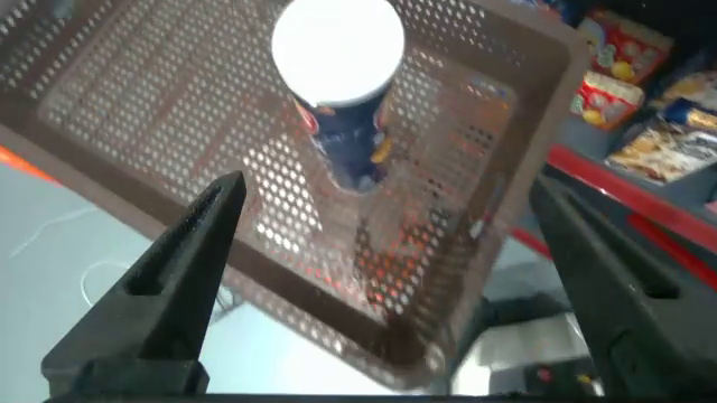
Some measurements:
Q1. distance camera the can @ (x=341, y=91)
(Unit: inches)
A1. Its depth is about 7.8 inches.

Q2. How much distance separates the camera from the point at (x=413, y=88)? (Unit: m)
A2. 0.419 meters.

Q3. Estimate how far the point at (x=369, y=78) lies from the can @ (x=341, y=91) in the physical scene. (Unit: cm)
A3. Estimated: 1.7 centimeters.

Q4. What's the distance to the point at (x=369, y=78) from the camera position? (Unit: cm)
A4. It's roughly 19.9 centimeters from the lens.

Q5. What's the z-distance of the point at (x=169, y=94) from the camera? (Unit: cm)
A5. 42.2 centimeters or so.

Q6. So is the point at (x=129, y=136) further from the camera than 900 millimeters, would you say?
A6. No

